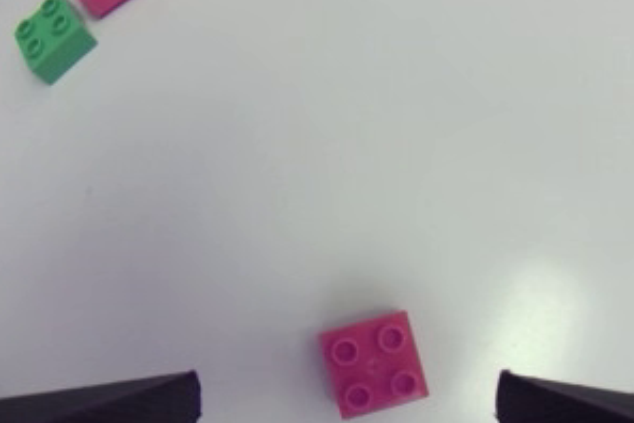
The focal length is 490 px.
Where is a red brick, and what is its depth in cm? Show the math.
Location: (374, 364)
Edge pixels: (328, 377), (416, 352)
Apparent size = √((416 - 328)² + (377 - 352)²) = 91 px
Physical size ≈ 3.1 cm
Distance = focal length · physical size / apparent size = 490 · 3.1 / 91 = 16.7 cm
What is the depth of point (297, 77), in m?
0.19
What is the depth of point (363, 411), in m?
0.16
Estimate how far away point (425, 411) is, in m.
0.18
